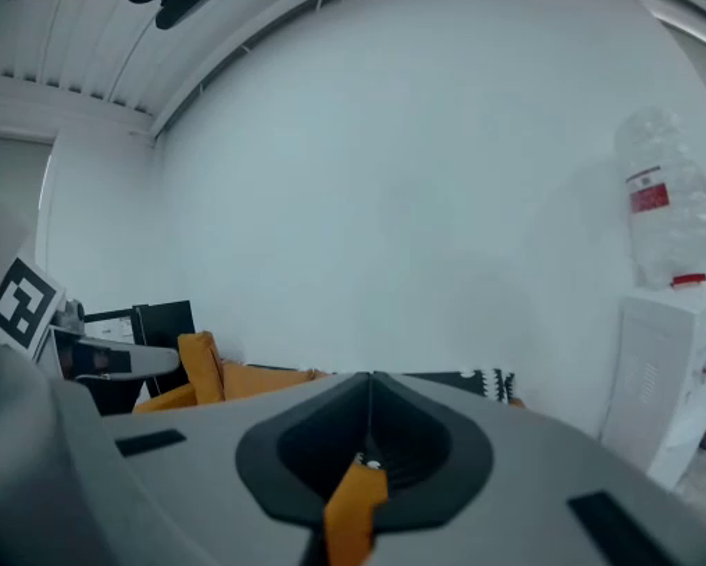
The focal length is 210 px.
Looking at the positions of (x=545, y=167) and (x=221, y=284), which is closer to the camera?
(x=545, y=167)

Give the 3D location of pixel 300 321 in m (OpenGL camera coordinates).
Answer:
(-0.213, -0.160, -0.847)

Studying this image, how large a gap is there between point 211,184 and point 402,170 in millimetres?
1114

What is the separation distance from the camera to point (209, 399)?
2.748 feet

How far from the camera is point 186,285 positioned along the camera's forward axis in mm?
1253

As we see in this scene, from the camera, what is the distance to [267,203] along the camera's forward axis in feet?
2.853

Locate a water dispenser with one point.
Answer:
(665,373)

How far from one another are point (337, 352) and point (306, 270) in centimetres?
33.7

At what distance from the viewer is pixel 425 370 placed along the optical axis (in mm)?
656

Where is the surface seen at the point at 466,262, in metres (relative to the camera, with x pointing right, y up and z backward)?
(0.338, 0.060, -0.575)

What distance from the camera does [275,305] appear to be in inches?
35.26

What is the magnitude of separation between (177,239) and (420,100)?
171.9 centimetres

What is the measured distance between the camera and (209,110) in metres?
1.087

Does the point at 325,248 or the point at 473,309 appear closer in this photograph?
the point at 473,309

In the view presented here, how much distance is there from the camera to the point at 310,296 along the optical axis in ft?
2.669

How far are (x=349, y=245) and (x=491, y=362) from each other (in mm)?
609

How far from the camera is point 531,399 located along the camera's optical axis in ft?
1.684
